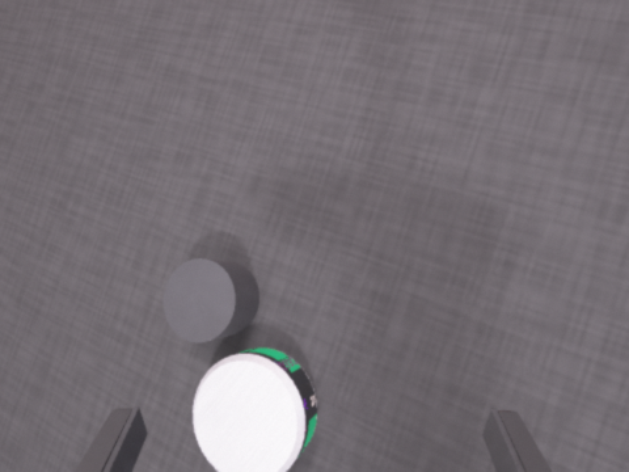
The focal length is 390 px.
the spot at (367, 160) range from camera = 11.6 inches
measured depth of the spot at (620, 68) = 9.8 inches
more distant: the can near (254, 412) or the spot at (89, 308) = the spot at (89, 308)
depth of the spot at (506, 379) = 9.8 inches
